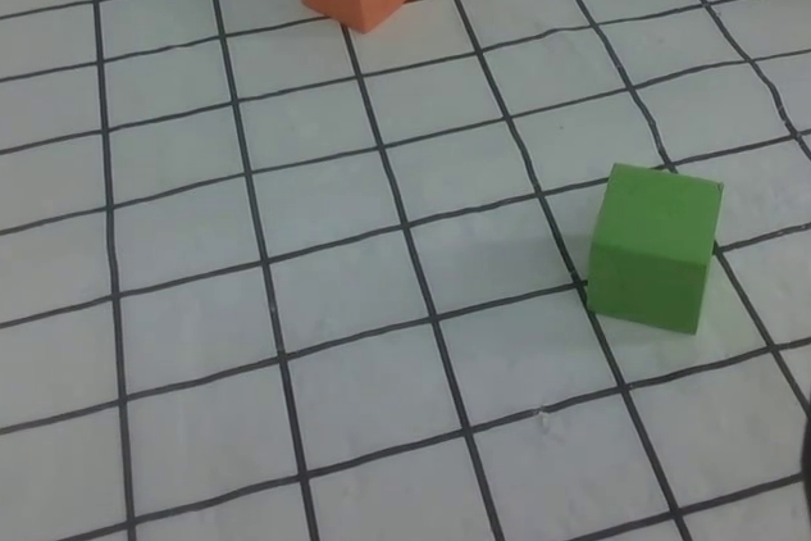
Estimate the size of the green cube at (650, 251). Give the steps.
Real size ≈ 4.7 cm
Edge pixels: (636, 321), (668, 172)
Size in pixels = √((668 - 636)² + (321 - 172)²) = 152 px
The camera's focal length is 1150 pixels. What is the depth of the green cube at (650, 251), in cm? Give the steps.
Distance = focal length · real size / size in pixels = 1150 · 4.7 / 152 = 35.6 cm
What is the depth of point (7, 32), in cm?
47.8
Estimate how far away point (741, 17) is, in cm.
46.2
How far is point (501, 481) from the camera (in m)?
0.323
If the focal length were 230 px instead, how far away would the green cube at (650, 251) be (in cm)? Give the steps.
Distance = focal length · real size / size in pixels = 230 · 4.7 / 152 = 7.1 cm
